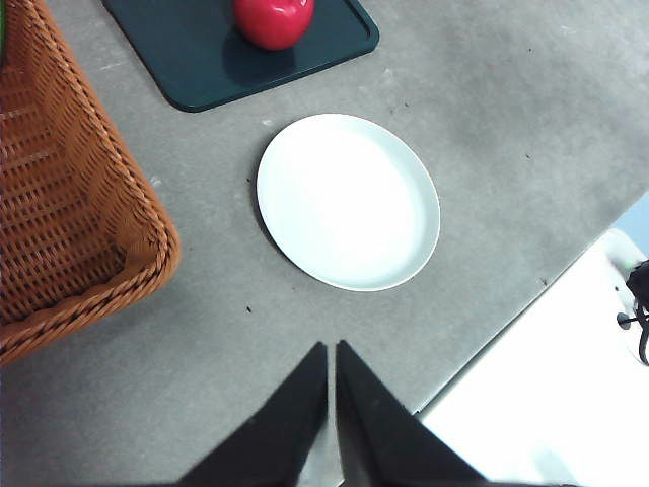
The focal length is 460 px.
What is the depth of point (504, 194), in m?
0.534
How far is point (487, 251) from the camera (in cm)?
49.5
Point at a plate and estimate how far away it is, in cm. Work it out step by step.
Position in the image: (347, 201)
Endpoints: (278, 133), (417, 272)
Span in the image = sqrt((417 - 278)^2 + (272 - 133)^2) = 197 px
Actual span: about 19.0 cm
Distance = focal length * actual span / span in the image = 460 * 19.0 / 197 = 44.4 cm
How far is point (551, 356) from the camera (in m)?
0.468
